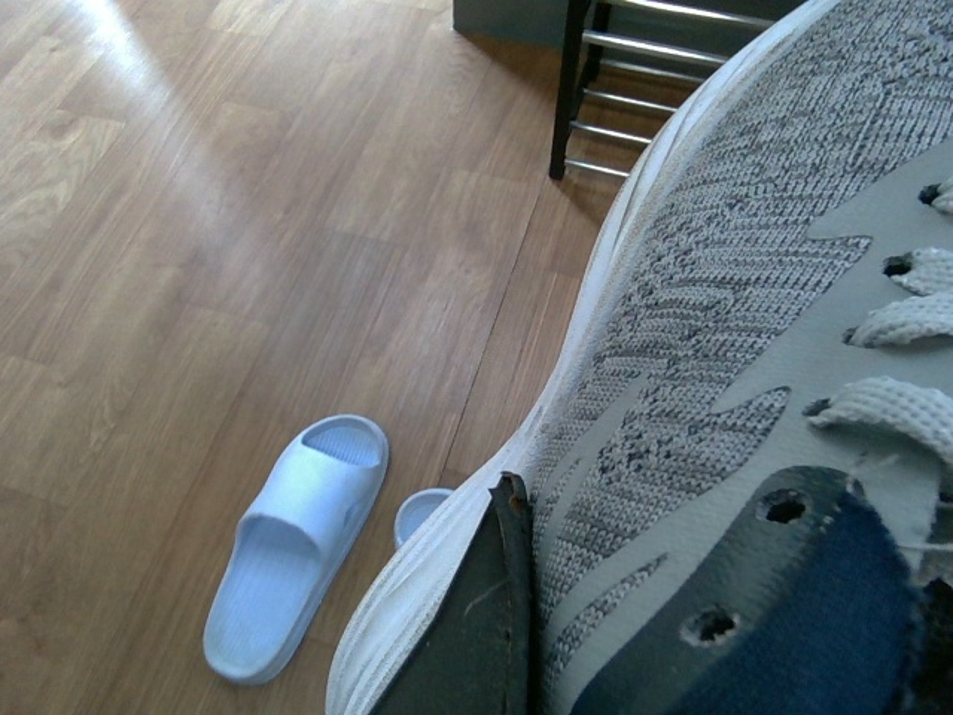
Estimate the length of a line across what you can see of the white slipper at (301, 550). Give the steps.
True size ≈ 9.9 cm
Endpoints: (241, 518), (337, 570)
Size in the image = √((337 - 241)² + (570 - 518)²) = 109 px
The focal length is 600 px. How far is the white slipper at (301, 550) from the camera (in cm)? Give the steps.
Depth = focal length · true size / size in the image = 600 · 9.9 / 109 = 54.5 cm
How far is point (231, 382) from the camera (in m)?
0.622
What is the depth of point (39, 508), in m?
0.576
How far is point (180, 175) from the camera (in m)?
0.753
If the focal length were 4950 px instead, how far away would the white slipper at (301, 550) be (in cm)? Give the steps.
Depth = focal length · true size / size in the image = 4950 · 9.9 / 109 = 449.6 cm
